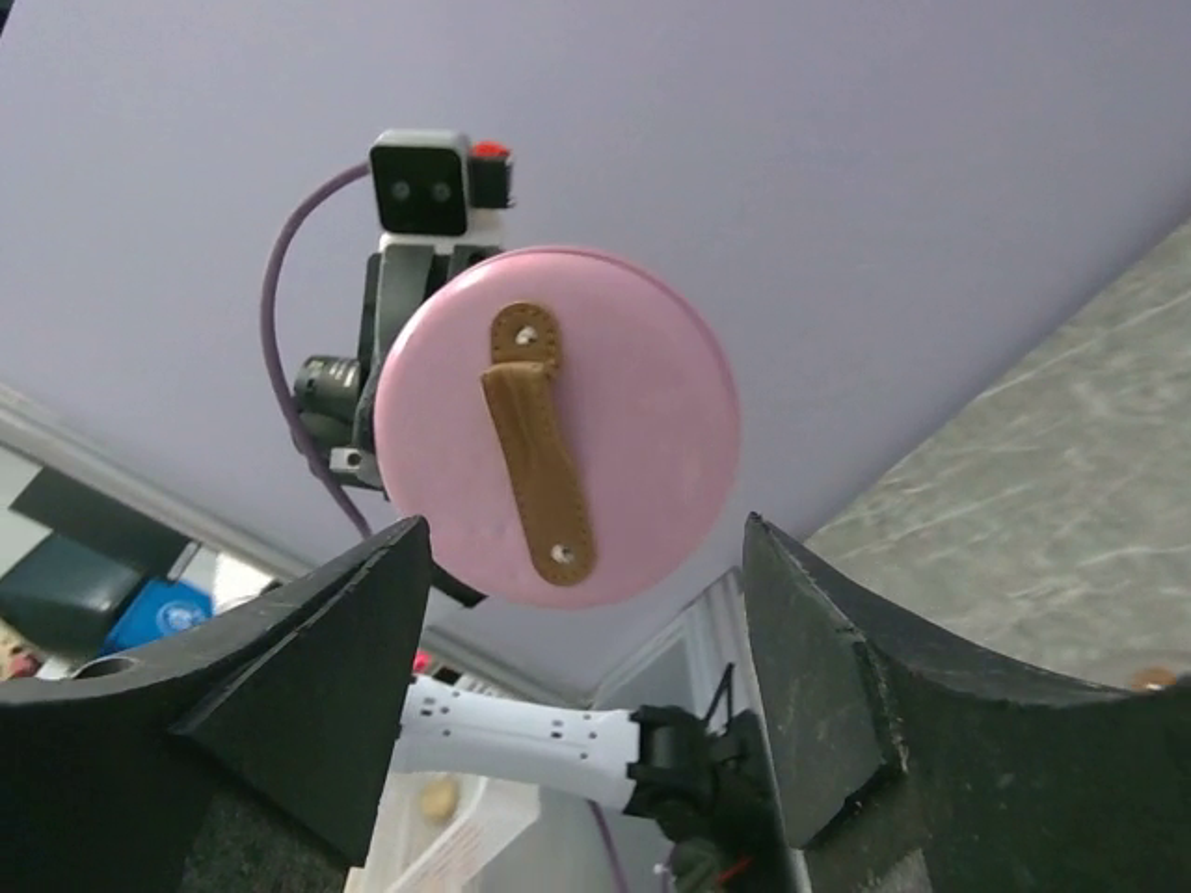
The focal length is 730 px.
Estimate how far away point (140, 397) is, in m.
0.750
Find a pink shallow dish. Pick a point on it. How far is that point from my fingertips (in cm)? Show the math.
Where the fingertips would meet: at (583, 533), depth ≈ 14.9 cm
Pink shallow dish: at (646, 408), depth ≈ 20.2 cm
Forward = object depth - fingertip depth = 20.2 - 14.9 = 5.3 cm
Right of the fingertips ≈ 1.6 cm
Down from the fingertips ≈ -2.8 cm
Straight-line distance = √(forward² + right² + down²) = √(5.3² + 1.6² + (-2.8)²) = 6.2 cm
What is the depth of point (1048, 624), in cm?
53.6
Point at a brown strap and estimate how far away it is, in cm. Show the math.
Location: (527, 345)
Edge pixels: (512, 306), (558, 585)
Size in the image = √((558 - 512)² + (585 - 306)²) = 283 px
Actual size ≈ 8.0 cm
Distance from the camera = focal length × actual size / size in the image = 730 × 8.0 / 283 = 20.6 cm
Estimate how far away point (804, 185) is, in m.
0.652
